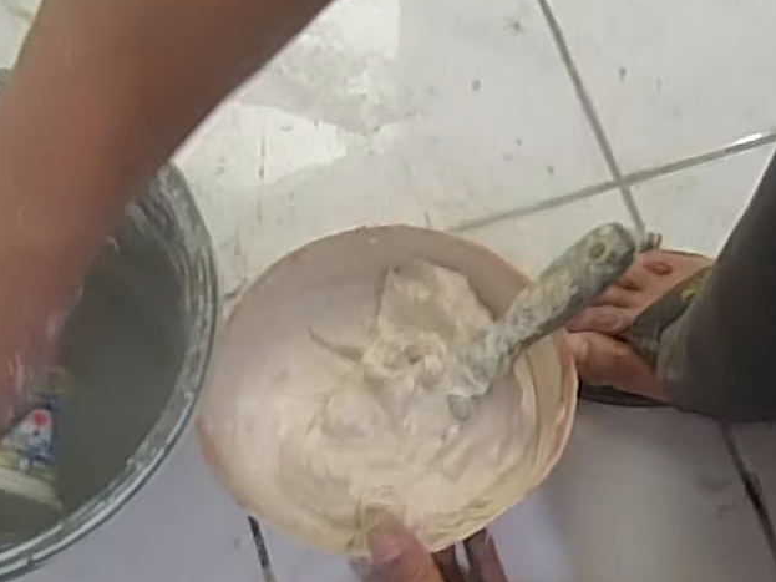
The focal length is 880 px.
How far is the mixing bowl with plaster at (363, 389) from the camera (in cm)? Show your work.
Edges: (200, 396), (576, 393)
True size ≈ 22.5 cm
Apparent size = √((576 - 200)² + (396 - 393)²) = 376 px
Depth = focal length × true size / apparent size = 880 × 22.5 / 376 = 52.7 cm
